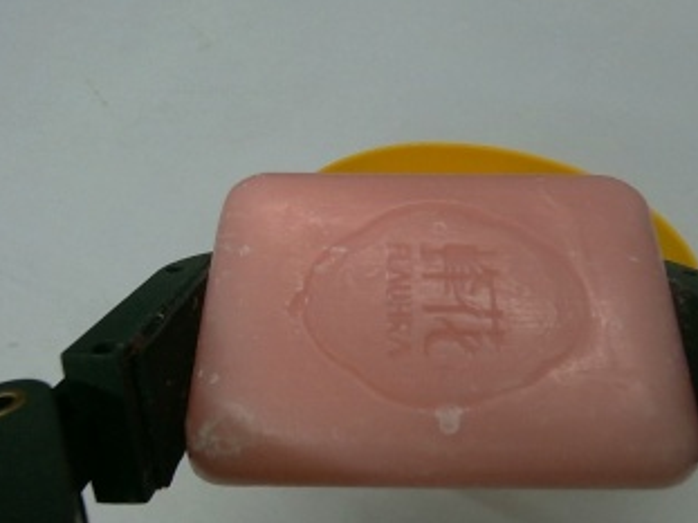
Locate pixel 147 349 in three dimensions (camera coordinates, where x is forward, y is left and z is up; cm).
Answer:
(6.9, 2.8, -1.2)

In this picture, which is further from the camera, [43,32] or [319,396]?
[43,32]

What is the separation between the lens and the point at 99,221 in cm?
25.9

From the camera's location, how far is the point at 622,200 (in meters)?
0.079

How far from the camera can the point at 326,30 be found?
0.983 feet

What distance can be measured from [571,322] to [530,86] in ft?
0.694

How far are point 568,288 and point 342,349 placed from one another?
3.6 cm

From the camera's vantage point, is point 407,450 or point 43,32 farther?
point 43,32

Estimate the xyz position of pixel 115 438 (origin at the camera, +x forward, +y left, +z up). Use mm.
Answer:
(68, 31, -24)

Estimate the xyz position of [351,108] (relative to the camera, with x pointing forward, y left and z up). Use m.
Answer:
(0.263, -0.002, 0.082)

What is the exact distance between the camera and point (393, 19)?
29.3 cm

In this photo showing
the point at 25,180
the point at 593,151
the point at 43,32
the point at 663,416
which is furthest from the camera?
the point at 43,32

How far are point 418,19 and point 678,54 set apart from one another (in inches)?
5.62

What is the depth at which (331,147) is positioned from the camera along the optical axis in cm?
25.2

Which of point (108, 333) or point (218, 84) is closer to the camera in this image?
point (108, 333)

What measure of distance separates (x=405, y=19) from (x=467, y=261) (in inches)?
10.24

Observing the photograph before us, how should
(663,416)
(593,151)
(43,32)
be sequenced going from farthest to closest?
(43,32), (593,151), (663,416)

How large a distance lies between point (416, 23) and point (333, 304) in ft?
0.861

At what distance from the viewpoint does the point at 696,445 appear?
66mm

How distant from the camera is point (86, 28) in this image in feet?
1.149

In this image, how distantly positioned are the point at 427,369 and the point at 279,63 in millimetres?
265

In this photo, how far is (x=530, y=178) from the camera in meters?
0.083

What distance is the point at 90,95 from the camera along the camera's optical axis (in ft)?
1.024
